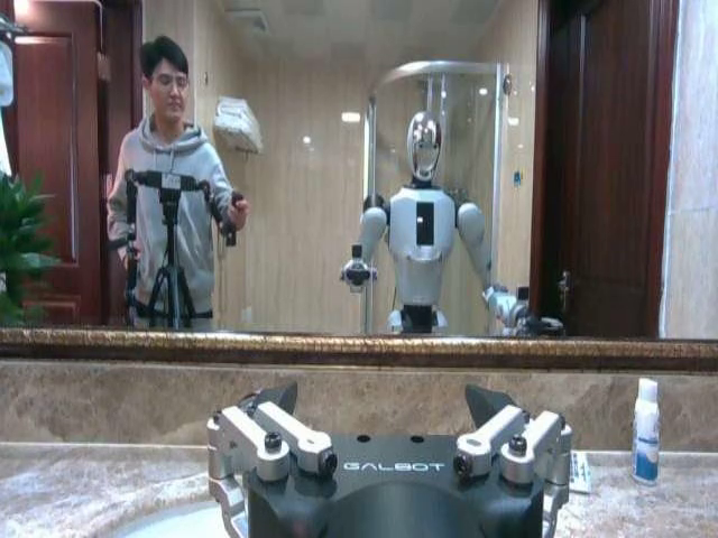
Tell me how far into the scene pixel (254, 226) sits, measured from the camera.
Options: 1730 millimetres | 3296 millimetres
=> 1730 millimetres
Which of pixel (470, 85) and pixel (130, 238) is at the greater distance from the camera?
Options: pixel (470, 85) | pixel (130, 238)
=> pixel (470, 85)
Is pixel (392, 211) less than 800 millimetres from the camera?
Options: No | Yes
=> No
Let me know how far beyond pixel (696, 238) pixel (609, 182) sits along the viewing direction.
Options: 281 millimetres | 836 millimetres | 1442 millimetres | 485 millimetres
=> 281 millimetres
